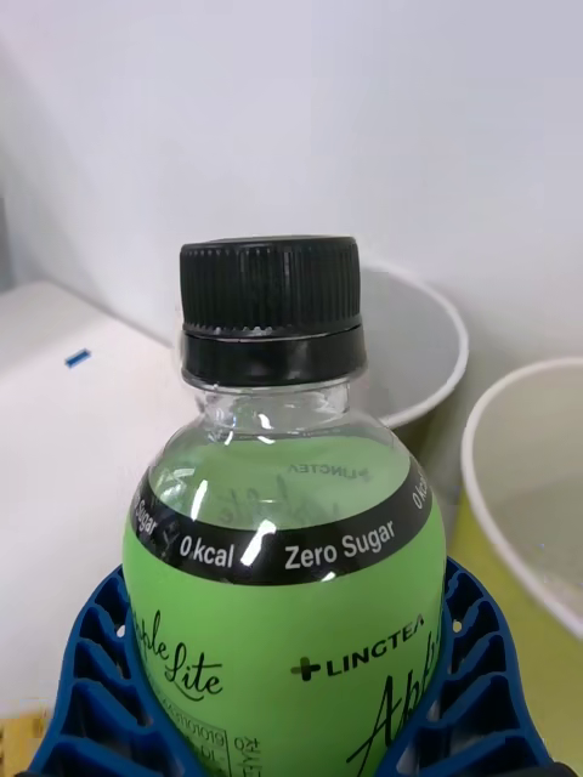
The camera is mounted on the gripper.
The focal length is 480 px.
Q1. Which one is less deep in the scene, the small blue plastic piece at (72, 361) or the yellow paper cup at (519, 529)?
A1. yellow paper cup

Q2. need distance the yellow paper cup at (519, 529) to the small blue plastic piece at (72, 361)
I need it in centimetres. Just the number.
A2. 60

